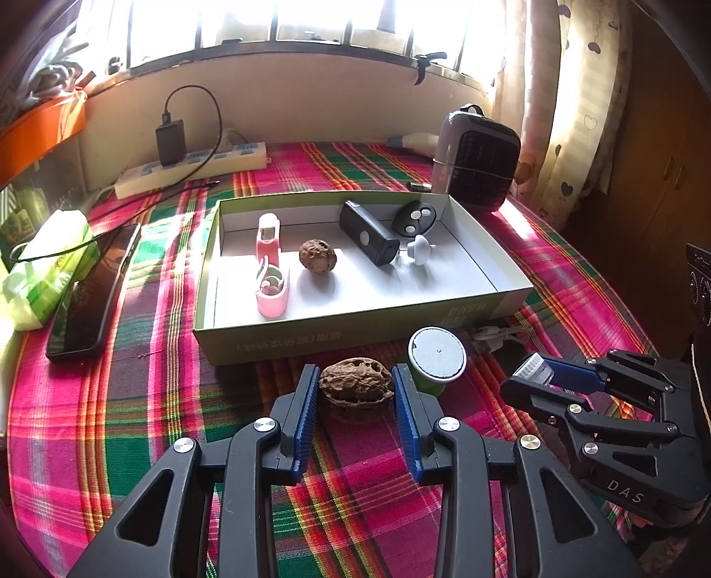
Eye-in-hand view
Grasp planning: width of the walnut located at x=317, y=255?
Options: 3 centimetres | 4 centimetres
3 centimetres
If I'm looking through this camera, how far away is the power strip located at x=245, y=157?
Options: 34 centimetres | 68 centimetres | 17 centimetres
34 centimetres
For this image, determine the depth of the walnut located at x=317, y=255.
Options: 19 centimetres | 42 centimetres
19 centimetres
